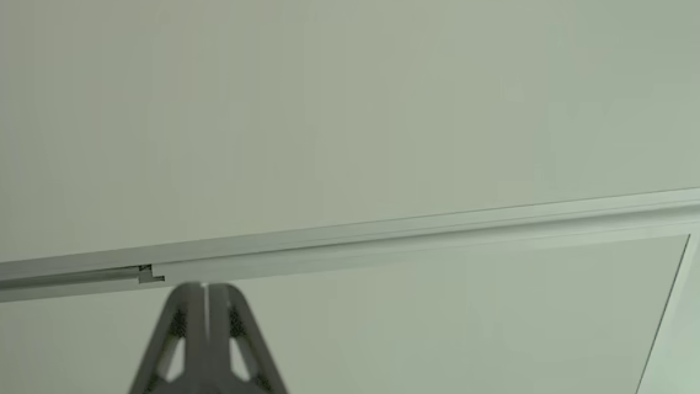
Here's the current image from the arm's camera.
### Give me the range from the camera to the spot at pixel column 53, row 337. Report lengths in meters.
0.739 m

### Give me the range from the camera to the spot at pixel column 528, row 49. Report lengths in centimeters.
74.4 cm

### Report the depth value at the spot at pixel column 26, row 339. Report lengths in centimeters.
72.9 cm

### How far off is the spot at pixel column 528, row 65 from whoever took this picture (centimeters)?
75.5 cm

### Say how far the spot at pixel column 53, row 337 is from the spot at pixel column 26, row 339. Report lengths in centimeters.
3.6 cm

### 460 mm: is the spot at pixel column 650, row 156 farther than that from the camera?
yes

